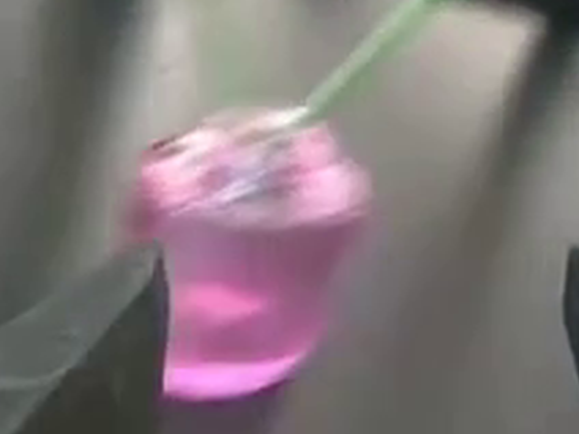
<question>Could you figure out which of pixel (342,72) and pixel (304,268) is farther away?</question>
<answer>pixel (342,72)</answer>
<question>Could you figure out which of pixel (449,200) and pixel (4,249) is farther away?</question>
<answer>pixel (449,200)</answer>
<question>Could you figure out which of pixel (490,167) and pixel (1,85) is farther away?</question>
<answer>pixel (490,167)</answer>
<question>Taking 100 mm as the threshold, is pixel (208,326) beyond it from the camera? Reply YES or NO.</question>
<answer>YES</answer>
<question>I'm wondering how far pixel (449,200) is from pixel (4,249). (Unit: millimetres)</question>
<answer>approx. 203 mm</answer>
